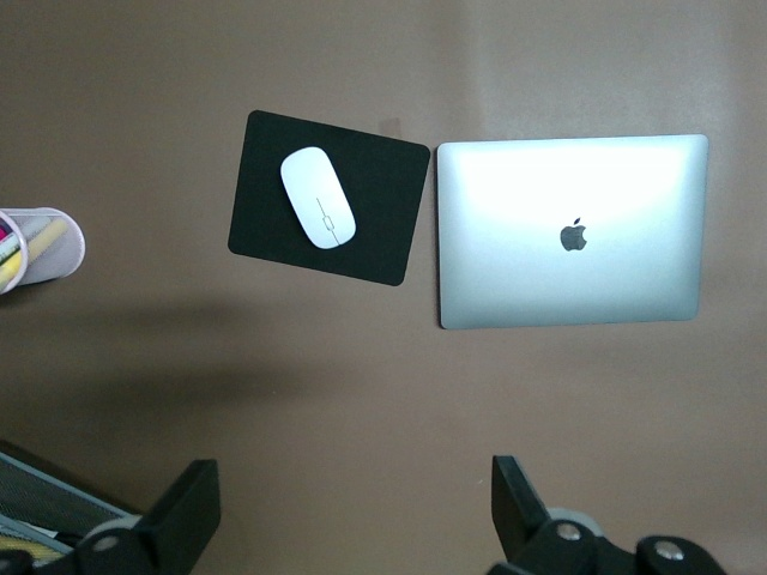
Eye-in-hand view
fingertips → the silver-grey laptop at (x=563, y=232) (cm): 44
